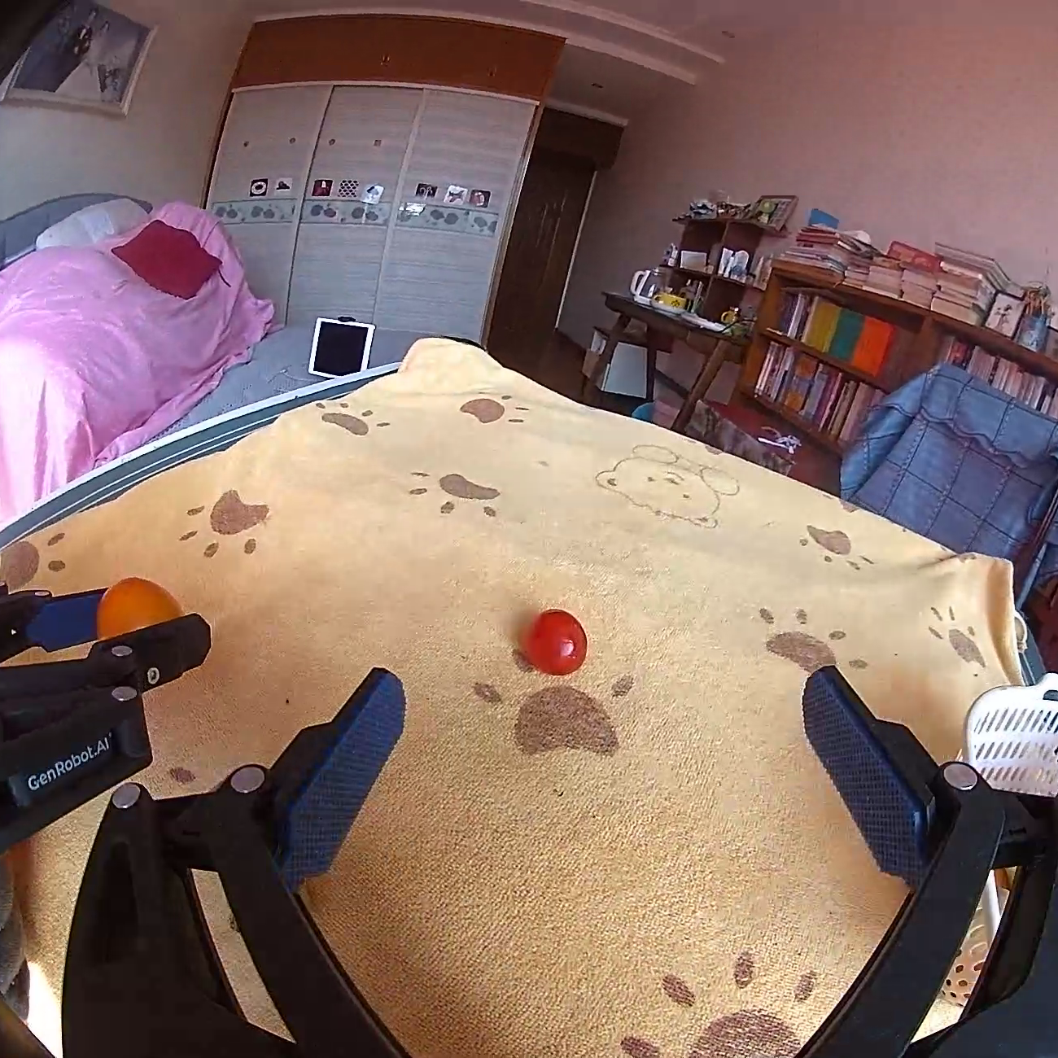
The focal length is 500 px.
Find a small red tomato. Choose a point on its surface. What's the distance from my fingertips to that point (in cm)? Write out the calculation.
Where the fingertips would meet: pixel (603, 672), depth ≈ 12.9 cm
Small red tomato: pixel (557, 641), depth ≈ 21.9 cm
Ahead = object depth - fingertip depth = 21.9 - 12.9 = 9.0 cm
Right of the fingertips ≈ -2.0 cm
Down from the fingertips ≈ 1.1 cm
Total distance = sqrt(ahead^2 + right^2 + down^2) = sqrt(9.0^2 + (-2.0)^2 + 1.1^2) = 9.3 cm
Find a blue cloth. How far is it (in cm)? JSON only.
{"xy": [964, 465], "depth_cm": 92.0}
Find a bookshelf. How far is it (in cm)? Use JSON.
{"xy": [890, 343], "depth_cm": 134.7}
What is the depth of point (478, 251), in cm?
311.0
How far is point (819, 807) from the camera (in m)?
0.19
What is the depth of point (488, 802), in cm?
16.5
